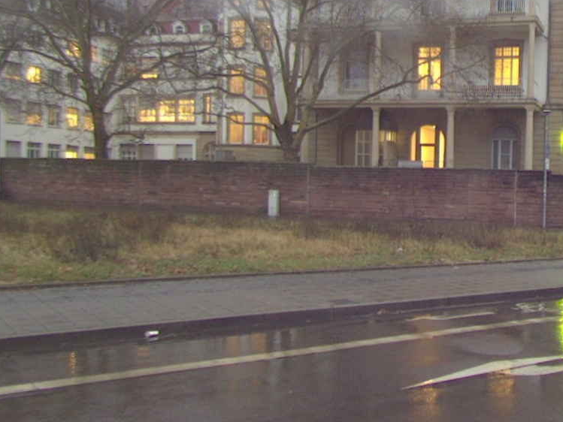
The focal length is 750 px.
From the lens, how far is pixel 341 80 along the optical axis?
46.5 metres

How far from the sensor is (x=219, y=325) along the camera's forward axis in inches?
361

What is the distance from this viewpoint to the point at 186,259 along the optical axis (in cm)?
1337

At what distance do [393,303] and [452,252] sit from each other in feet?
20.7

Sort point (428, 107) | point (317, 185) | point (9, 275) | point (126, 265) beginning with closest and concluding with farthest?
point (9, 275) < point (126, 265) < point (317, 185) < point (428, 107)

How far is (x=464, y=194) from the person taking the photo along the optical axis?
30.1m

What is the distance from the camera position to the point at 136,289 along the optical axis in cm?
1085

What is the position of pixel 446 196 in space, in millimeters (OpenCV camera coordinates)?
(6860, -596, 30447)

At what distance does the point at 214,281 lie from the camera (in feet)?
38.5

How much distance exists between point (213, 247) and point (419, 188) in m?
18.2

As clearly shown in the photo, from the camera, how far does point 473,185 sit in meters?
30.0

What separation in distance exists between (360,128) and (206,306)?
34.6 metres

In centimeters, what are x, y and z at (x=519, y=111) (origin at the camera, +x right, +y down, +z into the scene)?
(1364, -553, 4126)

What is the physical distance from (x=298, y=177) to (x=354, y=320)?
79.5 ft

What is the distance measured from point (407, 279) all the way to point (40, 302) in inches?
215

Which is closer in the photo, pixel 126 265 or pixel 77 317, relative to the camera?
pixel 77 317

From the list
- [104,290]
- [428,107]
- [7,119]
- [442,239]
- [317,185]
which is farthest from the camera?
[7,119]

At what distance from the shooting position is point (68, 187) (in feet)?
133

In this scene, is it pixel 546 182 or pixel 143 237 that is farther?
pixel 546 182

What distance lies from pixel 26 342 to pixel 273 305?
2.87 metres

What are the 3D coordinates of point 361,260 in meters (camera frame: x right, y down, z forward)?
(1.50, 0.90, 13.95)

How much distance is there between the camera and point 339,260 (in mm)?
13762

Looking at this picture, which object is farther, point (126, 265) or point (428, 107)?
point (428, 107)
